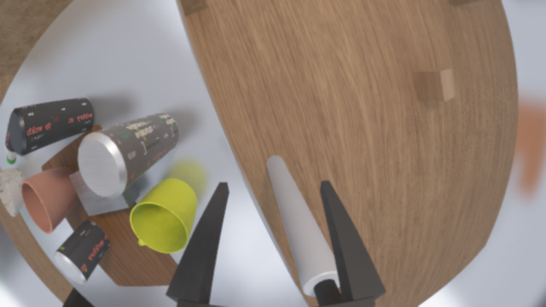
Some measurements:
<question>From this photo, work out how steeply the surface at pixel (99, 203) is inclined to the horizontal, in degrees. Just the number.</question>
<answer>0</answer>
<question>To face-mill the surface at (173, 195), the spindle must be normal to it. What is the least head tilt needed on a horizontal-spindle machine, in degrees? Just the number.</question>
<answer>2</answer>
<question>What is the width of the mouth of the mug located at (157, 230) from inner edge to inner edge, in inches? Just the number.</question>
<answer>2.9</answer>
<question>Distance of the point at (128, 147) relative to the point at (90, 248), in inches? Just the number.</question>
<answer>10.9</answer>
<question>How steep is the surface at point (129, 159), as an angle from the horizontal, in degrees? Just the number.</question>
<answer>90</answer>
